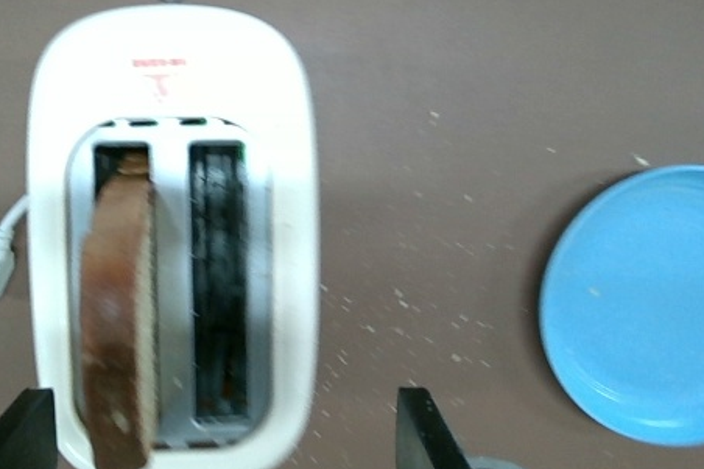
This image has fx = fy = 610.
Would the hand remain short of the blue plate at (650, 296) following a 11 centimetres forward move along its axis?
yes
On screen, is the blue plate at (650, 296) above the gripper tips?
yes
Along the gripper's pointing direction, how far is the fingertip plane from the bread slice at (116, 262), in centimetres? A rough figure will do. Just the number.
4
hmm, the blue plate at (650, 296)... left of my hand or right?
right
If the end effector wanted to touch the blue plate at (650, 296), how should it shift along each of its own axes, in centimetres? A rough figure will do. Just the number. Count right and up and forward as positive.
(29, -5, 27)
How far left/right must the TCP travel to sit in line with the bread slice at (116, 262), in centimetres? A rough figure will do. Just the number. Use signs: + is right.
-4
